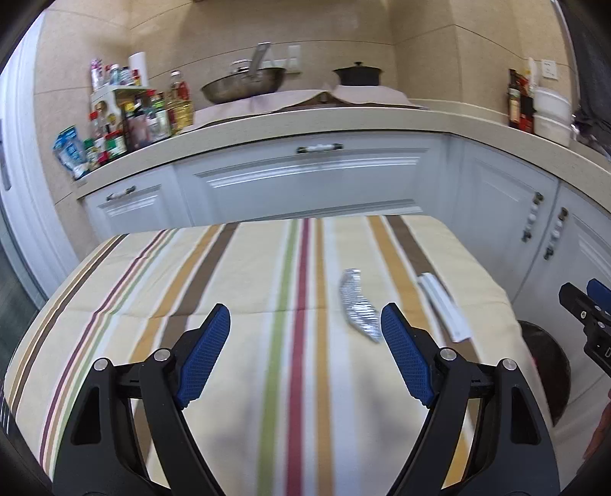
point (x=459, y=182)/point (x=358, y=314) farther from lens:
Point (x=459, y=182)
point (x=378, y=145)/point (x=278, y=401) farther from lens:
Point (x=378, y=145)
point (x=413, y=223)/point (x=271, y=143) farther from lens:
Point (x=271, y=143)
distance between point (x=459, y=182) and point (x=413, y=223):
40cm
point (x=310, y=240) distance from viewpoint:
35cm
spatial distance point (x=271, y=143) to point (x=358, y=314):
48cm
